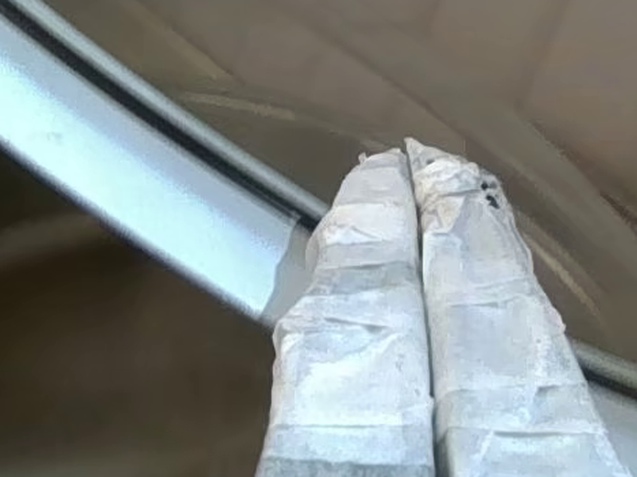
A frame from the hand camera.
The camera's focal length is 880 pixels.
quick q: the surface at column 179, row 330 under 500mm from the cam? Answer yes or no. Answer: Yes
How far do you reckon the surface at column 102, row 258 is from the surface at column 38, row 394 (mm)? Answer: 74
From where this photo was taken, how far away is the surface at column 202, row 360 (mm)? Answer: 405
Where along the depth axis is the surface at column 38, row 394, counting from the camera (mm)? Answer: 378
